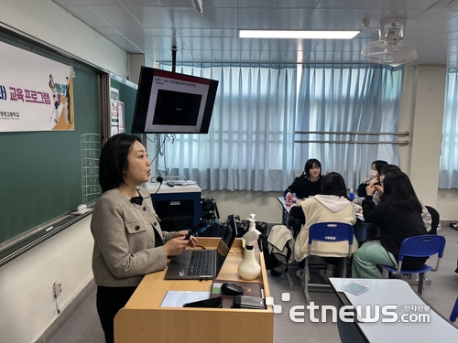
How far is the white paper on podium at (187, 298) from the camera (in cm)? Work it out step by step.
Opposite edges: (164, 296), (209, 297)
Physical size ≈ 17.9 cm
Size in pixels = √((209 - 164)² + (297 - 296)²) = 45 px
Focal length ≈ 330 px
Distance = focal length × physical size / size in pixels = 330 × 17.9 / 45 = 131.3 cm
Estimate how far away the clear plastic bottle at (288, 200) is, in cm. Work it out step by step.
Opposite edges: (289, 192), (289, 207)
Physical size ≈ 18.2 cm
Size in pixels = 207 - 192 = 15 px
Distance = focal length × physical size / size in pixels = 330 × 18.2 / 15 = 400.4 cm
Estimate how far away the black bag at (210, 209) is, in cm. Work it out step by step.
Opposite edges: (210, 198), (211, 221)
Physical size ≈ 33.4 cm
Size in pixels = √((211 - 210)² + (221 - 198)²) = 23 px
Distance = focal length × physical size / size in pixels = 330 × 33.4 / 23 = 479.2 cm
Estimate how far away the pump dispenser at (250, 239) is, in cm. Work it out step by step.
Opposite edges: (251, 213), (251, 280)
Physical size ≈ 29.6 cm
Size in pixels = 280 - 213 = 67 px
Distance = focal length × physical size / size in pixels = 330 × 29.6 / 67 = 145.8 cm
